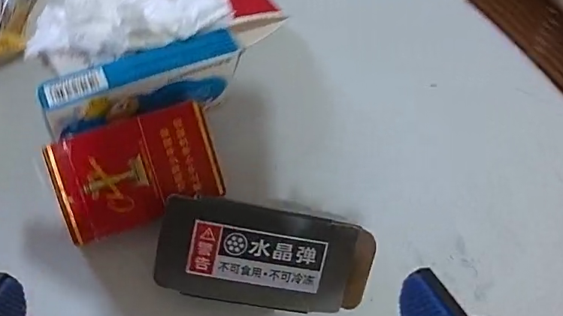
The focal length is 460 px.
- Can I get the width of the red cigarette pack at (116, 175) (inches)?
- roughly 2.1in
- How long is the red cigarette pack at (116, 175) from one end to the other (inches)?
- roughly 3.4in
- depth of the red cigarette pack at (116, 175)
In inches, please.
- roughly 9.1in
